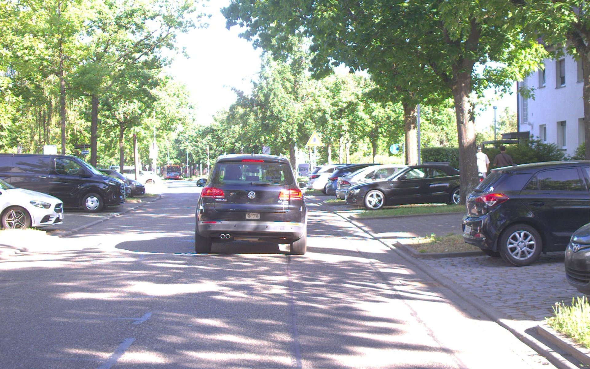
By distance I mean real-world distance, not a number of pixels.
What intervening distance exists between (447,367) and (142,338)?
2672mm

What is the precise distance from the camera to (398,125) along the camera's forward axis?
7264cm

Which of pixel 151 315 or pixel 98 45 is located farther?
pixel 98 45

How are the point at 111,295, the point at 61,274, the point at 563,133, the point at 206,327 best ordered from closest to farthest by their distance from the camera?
the point at 206,327, the point at 111,295, the point at 61,274, the point at 563,133

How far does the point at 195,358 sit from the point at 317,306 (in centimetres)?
329

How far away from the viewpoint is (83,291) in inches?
486

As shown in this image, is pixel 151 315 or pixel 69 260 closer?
pixel 151 315

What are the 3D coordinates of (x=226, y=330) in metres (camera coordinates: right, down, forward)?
(-0.60, 1.34, 9.51)

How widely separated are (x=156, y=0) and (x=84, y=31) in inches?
260

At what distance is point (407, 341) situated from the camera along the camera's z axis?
9.10 m

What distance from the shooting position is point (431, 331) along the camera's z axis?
31.6ft

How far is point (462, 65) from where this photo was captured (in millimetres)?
29588

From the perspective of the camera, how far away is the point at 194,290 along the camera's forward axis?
40.5ft

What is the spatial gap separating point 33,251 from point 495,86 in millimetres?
16356

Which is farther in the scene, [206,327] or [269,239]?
[269,239]

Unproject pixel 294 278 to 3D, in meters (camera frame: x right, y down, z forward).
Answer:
(0.02, 1.27, 13.75)

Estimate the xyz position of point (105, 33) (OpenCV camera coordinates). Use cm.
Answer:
(-789, -613, 4435)

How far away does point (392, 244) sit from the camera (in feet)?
65.5

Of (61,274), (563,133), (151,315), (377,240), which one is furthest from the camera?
(563,133)

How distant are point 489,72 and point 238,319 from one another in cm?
2182

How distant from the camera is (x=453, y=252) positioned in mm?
17171

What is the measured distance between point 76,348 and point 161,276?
18.4 ft

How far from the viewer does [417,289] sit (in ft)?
42.5
